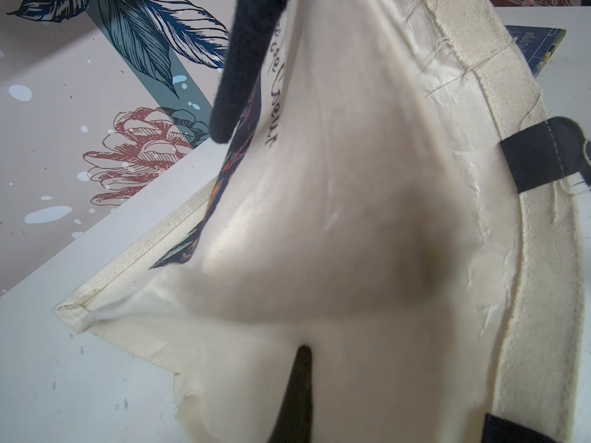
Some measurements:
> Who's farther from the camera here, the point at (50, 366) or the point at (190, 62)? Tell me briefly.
Probably the point at (190, 62).
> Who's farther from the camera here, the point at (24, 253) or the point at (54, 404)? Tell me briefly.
Probably the point at (24, 253).
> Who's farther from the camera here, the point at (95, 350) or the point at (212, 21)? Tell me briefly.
Probably the point at (212, 21).
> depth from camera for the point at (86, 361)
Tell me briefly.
32.7 cm.
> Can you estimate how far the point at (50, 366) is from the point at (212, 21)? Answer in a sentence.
My estimate is 59.5 cm.
